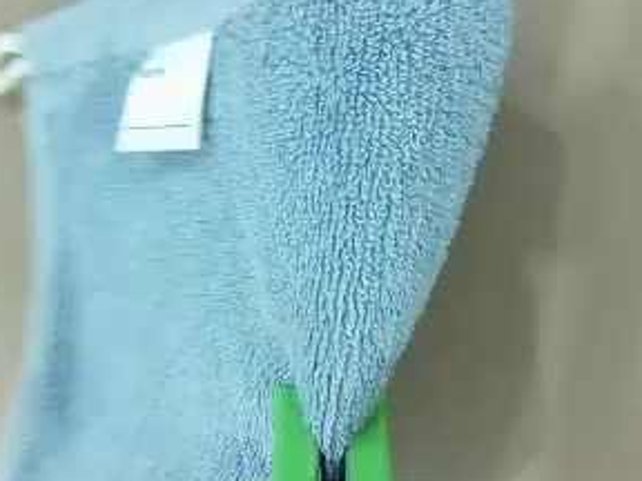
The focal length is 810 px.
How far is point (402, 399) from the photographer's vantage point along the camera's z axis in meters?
0.234

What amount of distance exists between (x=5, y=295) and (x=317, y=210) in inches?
7.11

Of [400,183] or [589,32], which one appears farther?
[589,32]

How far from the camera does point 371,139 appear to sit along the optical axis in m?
0.132

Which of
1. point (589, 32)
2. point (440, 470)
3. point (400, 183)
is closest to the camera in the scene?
point (400, 183)

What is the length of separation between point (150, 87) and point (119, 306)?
0.062 metres

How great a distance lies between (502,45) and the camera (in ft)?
0.439

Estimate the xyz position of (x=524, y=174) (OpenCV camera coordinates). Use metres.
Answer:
(0.056, -0.018, 0.215)

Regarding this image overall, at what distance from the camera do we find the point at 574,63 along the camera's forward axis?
0.679ft

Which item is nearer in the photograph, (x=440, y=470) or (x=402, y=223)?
(x=402, y=223)

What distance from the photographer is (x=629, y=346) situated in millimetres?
211

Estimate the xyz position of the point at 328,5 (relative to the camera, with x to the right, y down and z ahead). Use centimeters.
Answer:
(0.1, -4.0, 13.3)

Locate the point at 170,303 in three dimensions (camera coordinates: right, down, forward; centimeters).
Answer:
(-4.0, 1.7, 21.4)

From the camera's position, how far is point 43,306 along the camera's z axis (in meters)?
0.241

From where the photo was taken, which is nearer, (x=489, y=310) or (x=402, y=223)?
(x=402, y=223)

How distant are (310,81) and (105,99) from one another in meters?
0.110

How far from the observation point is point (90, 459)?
22.7 cm

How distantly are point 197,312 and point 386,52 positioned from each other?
0.332ft

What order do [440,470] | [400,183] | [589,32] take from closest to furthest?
[400,183], [589,32], [440,470]

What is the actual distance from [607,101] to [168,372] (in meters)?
0.138

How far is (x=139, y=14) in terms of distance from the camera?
220 mm

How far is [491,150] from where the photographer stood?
21.7 centimetres

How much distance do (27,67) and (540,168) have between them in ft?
0.536
